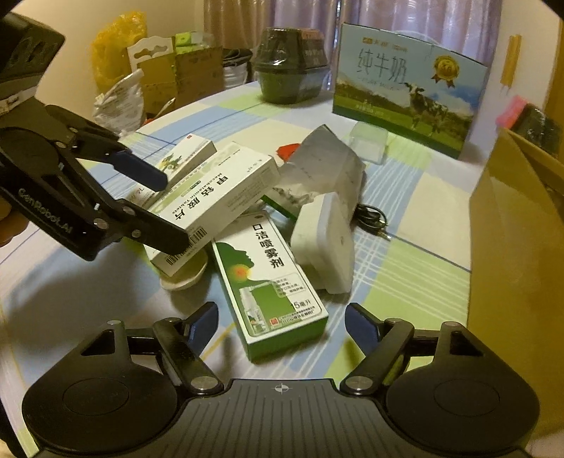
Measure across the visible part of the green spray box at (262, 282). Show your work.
True size ≈ 5.6 cm
Edge pixels: (225, 297), (301, 268)
Size in pixels = √((301 − 225)² + (297 − 268)²) = 81 px
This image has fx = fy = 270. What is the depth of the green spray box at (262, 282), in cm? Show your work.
Depth = focal length × true size / size in pixels = 270 × 5.6 / 81 = 18.7 cm
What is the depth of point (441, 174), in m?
0.35
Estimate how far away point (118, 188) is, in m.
0.30
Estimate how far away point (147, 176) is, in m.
0.20
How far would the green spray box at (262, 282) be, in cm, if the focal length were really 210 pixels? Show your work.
Depth = focal length × true size / size in pixels = 210 × 5.6 / 81 = 14.5 cm
